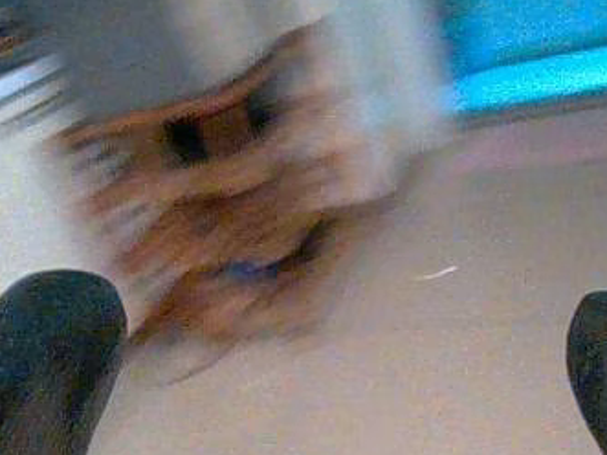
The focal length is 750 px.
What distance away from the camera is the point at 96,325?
0.303 feet

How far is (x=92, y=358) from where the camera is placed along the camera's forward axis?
0.299ft

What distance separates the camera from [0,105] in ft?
4.01

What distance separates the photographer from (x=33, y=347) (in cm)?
7.7

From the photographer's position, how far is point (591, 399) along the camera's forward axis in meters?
0.10
